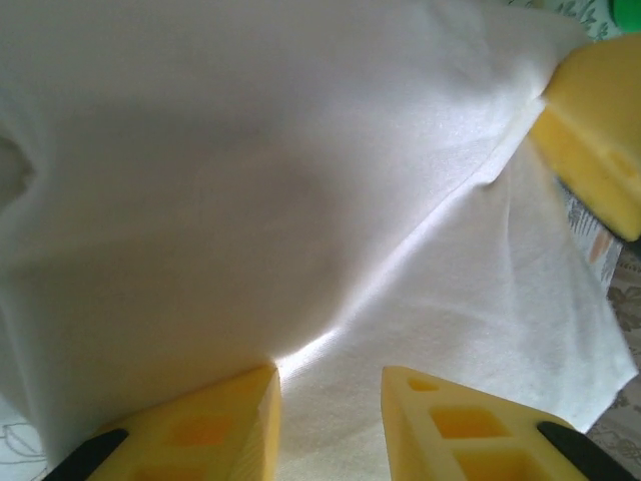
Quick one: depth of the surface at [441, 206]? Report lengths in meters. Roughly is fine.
That's 0.16 m.

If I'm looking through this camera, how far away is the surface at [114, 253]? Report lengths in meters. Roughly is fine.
0.09 m from the camera.

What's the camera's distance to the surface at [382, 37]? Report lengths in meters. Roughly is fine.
It's 0.12 m away.

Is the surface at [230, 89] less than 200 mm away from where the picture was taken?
Yes

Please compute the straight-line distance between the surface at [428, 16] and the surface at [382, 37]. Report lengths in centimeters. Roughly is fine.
That's roughly 2 cm.

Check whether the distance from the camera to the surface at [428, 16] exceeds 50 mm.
Yes

